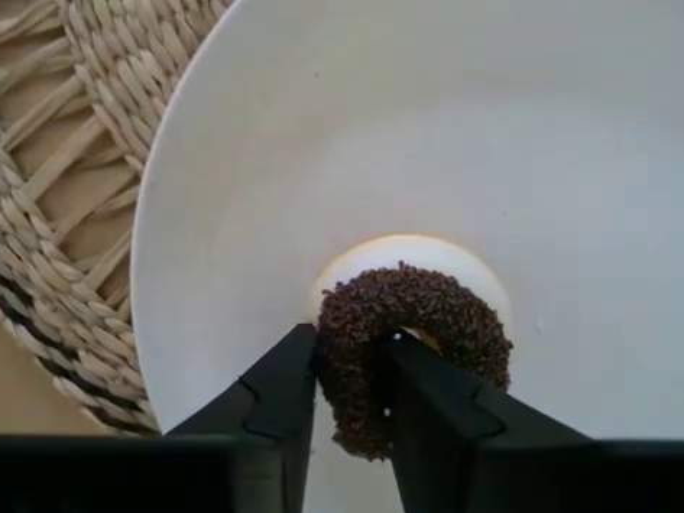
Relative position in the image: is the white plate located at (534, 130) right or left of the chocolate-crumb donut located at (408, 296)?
right
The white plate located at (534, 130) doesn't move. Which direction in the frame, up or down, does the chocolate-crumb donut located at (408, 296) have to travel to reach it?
up
